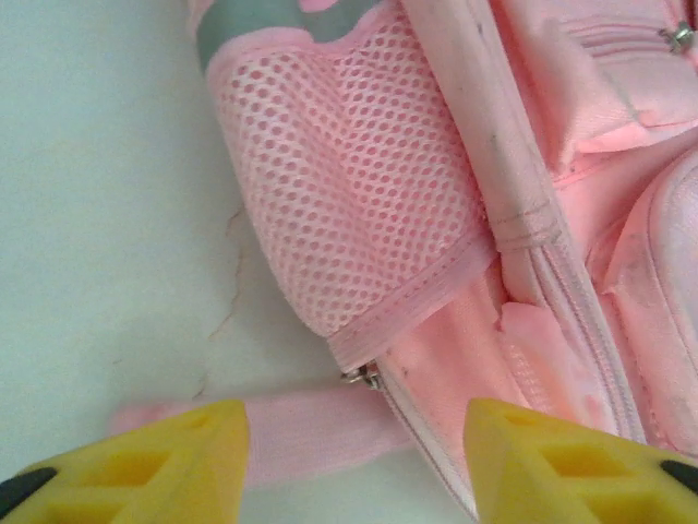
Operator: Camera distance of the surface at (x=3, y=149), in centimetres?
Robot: It's roughly 12.2cm from the lens.
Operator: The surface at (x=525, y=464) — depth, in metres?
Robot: Close to 0.064m.
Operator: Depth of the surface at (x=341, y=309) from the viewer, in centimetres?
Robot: It's 10.9cm away.
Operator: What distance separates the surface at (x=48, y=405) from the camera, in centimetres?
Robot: Its depth is about 11.5cm.
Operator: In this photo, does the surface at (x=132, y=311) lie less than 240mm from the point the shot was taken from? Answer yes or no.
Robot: yes
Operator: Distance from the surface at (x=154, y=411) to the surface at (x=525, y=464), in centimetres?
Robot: Somewhere around 10.4cm.
